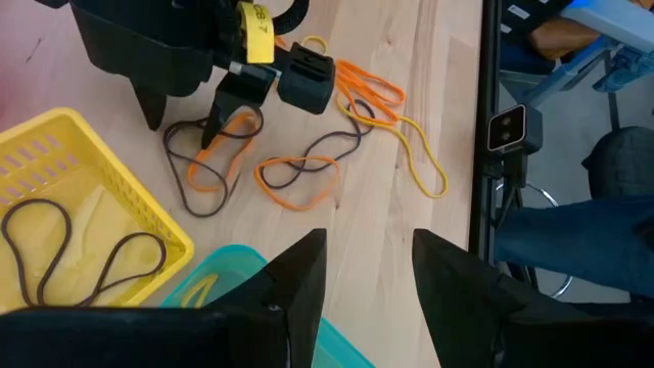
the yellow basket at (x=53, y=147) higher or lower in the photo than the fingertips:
Higher
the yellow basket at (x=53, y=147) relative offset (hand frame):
Left by 175mm, then up by 11mm, then forward by 94mm
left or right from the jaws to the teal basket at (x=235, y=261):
Left
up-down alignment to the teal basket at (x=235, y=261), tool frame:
Down by 60mm
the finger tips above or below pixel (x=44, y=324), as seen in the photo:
Above
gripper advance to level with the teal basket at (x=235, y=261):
84mm
